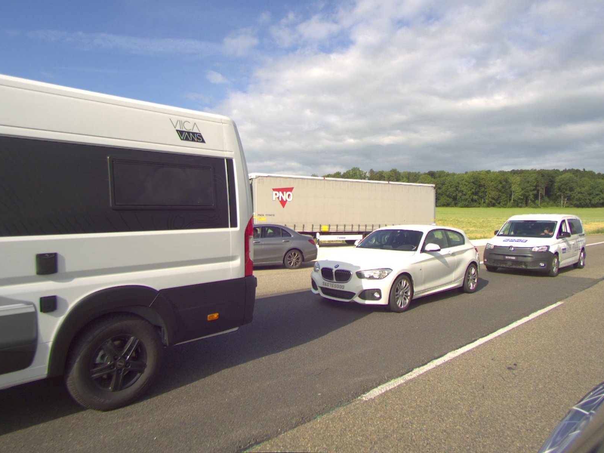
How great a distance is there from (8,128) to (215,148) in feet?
5.29

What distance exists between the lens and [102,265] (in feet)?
9.21

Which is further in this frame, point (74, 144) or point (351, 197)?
point (351, 197)

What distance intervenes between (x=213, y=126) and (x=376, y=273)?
371cm

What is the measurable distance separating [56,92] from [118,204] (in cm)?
90

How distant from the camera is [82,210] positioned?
2.71 metres

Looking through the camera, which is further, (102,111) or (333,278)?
(333,278)

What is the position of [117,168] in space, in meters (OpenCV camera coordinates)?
(-1.44, -0.44, 2.85)

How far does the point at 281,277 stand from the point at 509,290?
5.23m

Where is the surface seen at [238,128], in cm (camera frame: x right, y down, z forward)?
(-65, -98, 382)

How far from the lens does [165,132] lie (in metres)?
3.24

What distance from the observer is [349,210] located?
76.2 ft

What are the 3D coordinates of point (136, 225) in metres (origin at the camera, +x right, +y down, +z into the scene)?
(-1.36, -0.01, 3.00)

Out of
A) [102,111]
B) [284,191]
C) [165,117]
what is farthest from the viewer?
[284,191]

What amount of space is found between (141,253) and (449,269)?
20.1 feet

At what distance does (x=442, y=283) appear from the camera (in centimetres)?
726

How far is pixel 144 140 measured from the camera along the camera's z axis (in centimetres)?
310

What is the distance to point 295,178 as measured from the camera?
846 inches

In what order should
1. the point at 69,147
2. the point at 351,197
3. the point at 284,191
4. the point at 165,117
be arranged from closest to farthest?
1. the point at 69,147
2. the point at 165,117
3. the point at 284,191
4. the point at 351,197

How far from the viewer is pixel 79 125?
277 cm

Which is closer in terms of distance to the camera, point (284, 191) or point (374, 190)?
point (284, 191)

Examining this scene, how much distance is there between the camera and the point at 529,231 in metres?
12.9

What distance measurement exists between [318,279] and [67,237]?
15.4 ft
